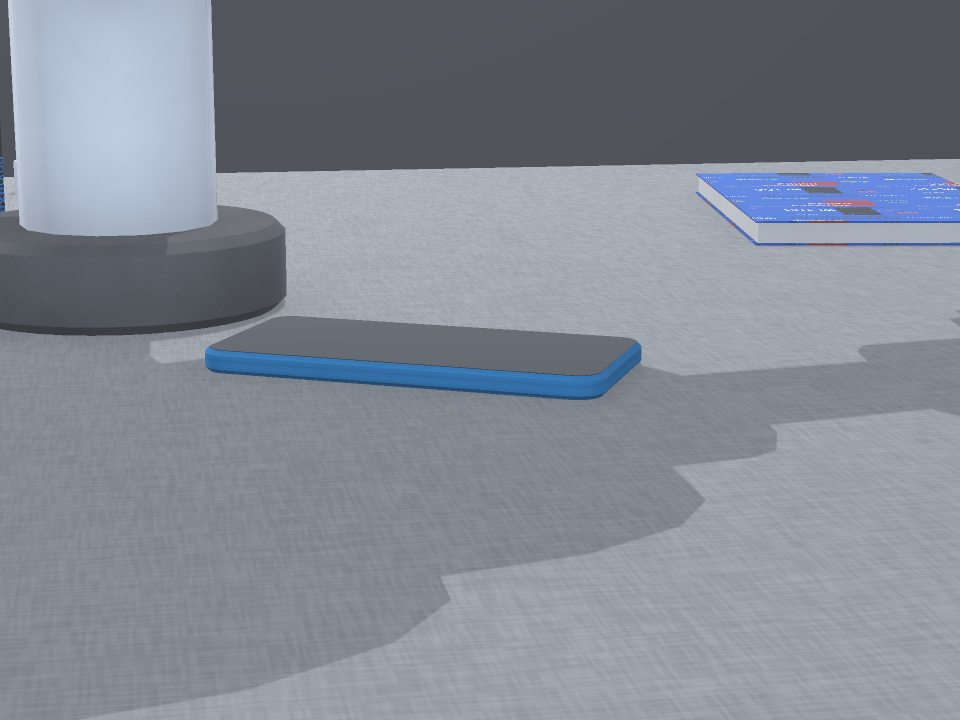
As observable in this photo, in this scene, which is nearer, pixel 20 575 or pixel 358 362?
pixel 20 575

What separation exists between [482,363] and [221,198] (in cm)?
53.0

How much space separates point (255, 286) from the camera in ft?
2.38

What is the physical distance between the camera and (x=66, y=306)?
69.0 centimetres

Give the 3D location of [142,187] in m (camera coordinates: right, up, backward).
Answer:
(-0.133, 0.068, -0.712)

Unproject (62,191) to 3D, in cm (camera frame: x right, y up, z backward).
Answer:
(-16.4, 6.6, -71.2)

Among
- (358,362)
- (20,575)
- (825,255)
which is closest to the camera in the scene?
(20,575)

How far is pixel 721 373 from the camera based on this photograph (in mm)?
634

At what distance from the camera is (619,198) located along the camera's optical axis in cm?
110.9

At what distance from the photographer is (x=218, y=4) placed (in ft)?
4.51

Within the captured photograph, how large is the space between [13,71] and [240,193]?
40.6 centimetres

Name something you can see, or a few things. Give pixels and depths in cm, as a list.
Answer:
- phone (428,357): 62.0 cm

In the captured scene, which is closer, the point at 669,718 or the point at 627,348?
the point at 669,718

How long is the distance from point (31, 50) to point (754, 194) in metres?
0.46

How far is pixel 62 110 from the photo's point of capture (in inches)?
27.75

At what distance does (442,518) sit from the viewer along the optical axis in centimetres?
46.7

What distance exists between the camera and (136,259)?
2.260ft

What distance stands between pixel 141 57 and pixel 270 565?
0.33 meters
